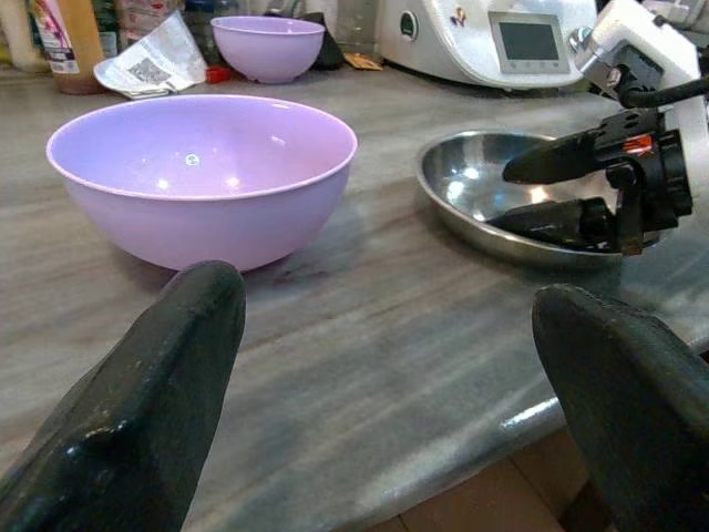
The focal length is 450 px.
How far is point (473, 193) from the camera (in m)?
0.301
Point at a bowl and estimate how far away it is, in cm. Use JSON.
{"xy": [201, 172], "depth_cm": 26.9}
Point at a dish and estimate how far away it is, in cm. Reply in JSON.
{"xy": [464, 176], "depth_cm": 30.8}
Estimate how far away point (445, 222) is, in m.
0.264
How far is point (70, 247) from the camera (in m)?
0.241
